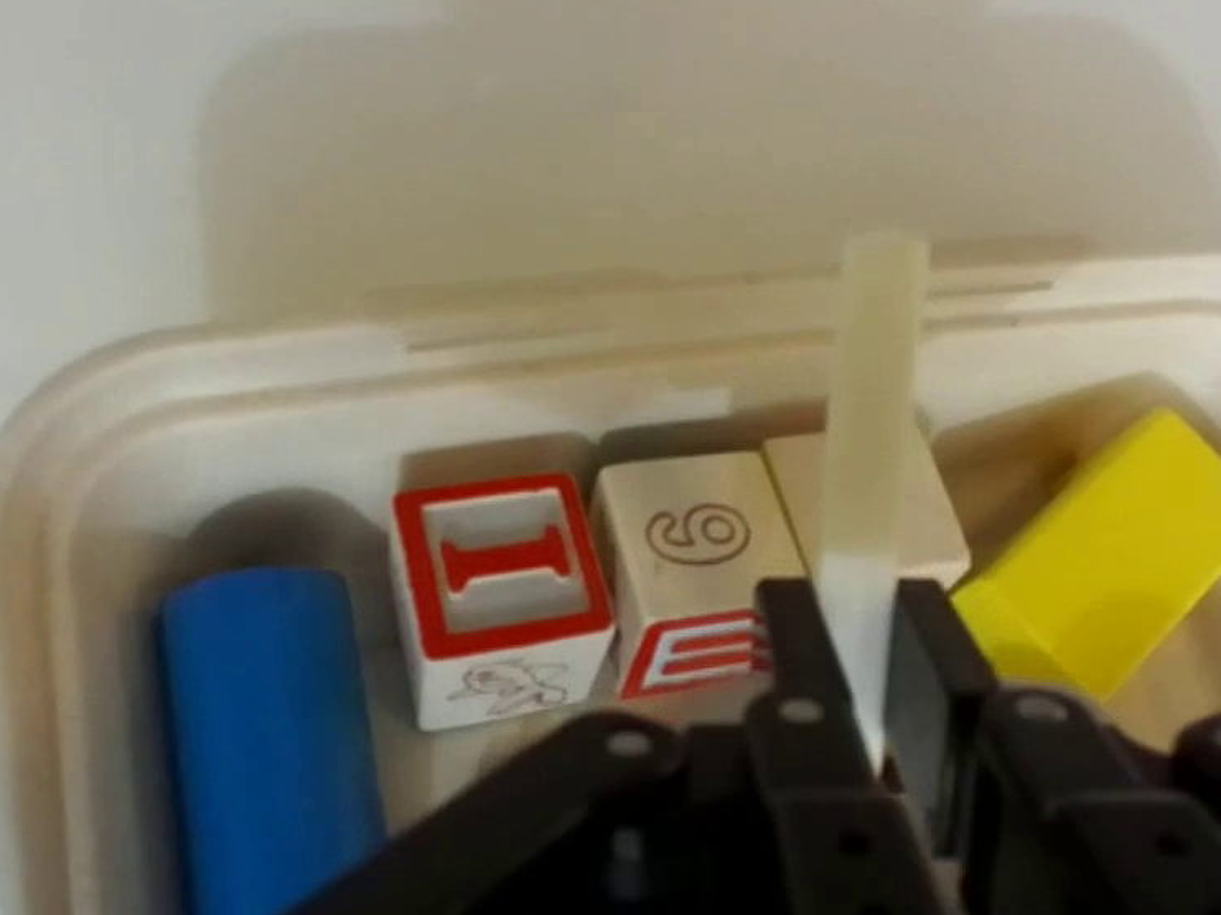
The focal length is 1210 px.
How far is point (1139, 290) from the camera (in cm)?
25.4
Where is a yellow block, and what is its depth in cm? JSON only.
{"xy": [1152, 520], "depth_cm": 24.3}
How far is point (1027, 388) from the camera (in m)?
0.260
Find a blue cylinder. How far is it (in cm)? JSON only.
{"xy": [259, 643], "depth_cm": 18.5}
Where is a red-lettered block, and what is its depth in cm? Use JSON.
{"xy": [691, 525], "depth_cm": 22.8}
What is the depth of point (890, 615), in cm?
16.5
